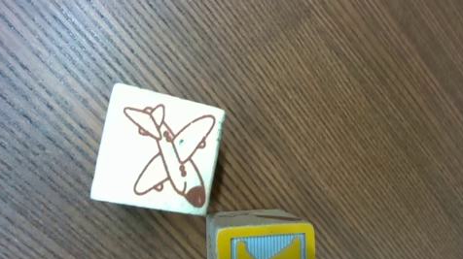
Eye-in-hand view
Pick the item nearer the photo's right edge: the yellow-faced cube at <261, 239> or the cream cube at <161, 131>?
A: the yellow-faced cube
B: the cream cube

A

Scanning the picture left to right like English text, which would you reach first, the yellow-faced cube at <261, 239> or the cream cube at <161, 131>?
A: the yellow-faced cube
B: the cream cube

B

